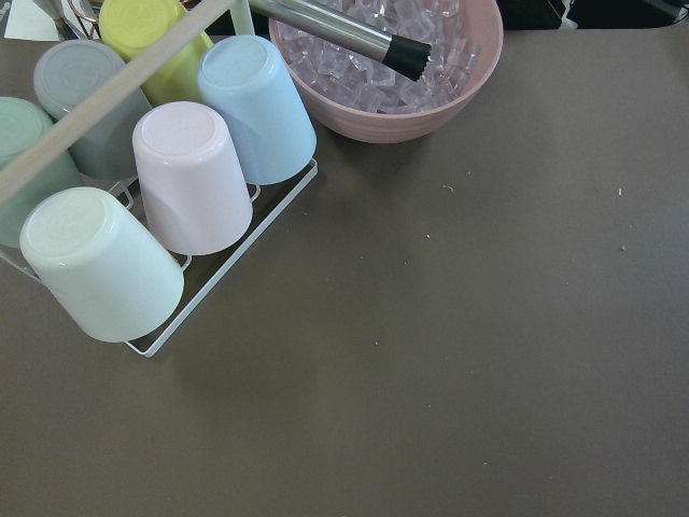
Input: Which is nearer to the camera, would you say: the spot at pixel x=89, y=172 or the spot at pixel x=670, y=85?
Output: The spot at pixel x=89, y=172.
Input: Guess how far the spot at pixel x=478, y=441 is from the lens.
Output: 397 mm.
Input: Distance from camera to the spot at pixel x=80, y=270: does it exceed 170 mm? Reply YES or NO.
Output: YES.
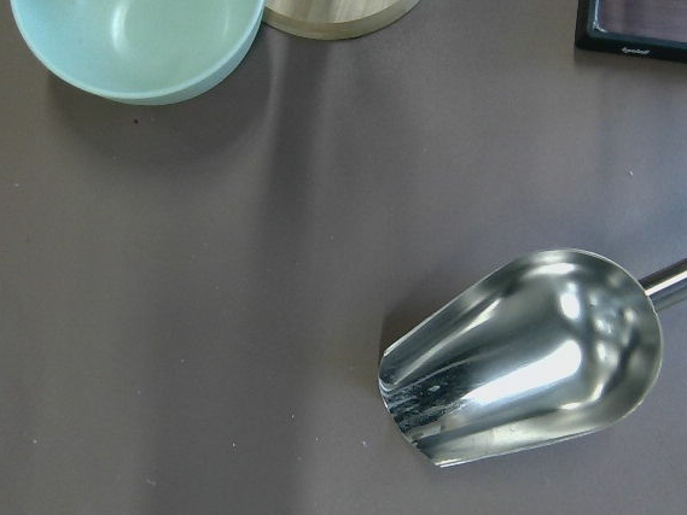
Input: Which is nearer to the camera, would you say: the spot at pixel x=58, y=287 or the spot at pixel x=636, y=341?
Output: The spot at pixel x=636, y=341.
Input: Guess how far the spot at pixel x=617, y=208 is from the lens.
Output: 331 mm.
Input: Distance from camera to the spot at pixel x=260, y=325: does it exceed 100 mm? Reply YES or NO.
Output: YES.
